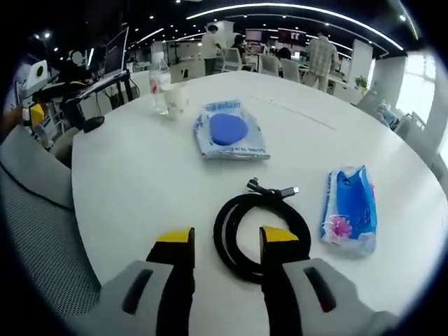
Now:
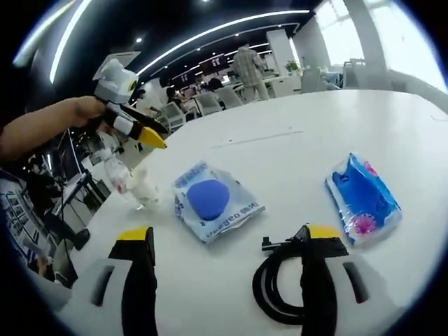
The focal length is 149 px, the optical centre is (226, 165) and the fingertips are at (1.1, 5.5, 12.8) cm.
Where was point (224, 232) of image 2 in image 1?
[225, 155]
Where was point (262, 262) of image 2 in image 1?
[240, 194]
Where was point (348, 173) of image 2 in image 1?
[353, 180]
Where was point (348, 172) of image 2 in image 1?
[352, 179]
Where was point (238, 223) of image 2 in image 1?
[240, 155]
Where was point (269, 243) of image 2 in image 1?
[255, 183]
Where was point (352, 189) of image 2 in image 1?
[348, 194]
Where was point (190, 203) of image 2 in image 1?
[210, 125]
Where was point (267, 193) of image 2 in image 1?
[277, 150]
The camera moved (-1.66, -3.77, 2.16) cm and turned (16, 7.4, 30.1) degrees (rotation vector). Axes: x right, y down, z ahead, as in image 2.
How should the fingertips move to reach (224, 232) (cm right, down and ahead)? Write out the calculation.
Match in image 1: (225, 155)
Lens distortion: too large to triangulate
Estimated depth ≈ 20.4 cm
Right of the camera ≈ -0.4 cm
Down from the camera ≈ 10.0 cm
Offset = (right, down, depth) − fingertips = (-0.4, 10.0, 20.4) − (1.1, 5.5, 12.8) = (-1.5, 4.5, 7.6) cm
Would closing now pinch that exact spot? no
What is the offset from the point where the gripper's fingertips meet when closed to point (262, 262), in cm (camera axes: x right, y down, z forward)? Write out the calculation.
Match in image 1: (240, 194)
Lens distortion: too large to triangulate
Estimated depth ≈ 14.7 cm
Right of the camera ≈ 4.3 cm
Down from the camera ≈ 11.7 cm
Offset = (right, down, depth) − fingertips = (4.3, 11.7, 14.7) − (1.1, 5.5, 12.8) = (3.2, 6.2, 1.9) cm
Would closing now pinch that exact spot? no
